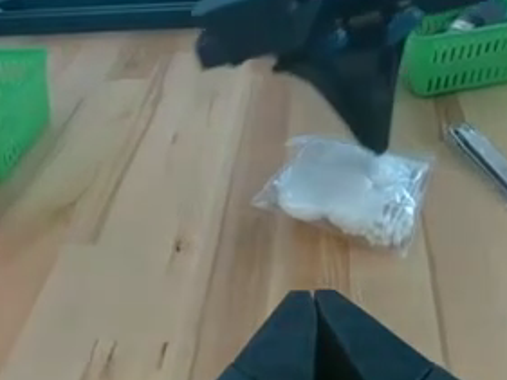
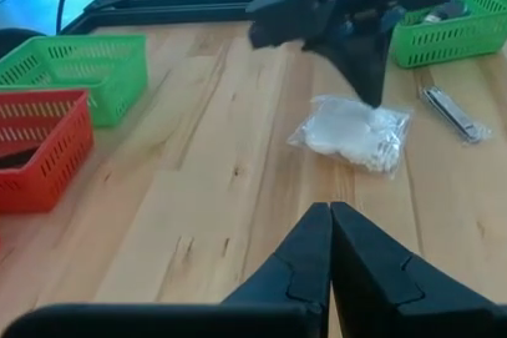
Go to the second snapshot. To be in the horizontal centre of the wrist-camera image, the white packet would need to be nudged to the left.
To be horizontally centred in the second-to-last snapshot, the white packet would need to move left.
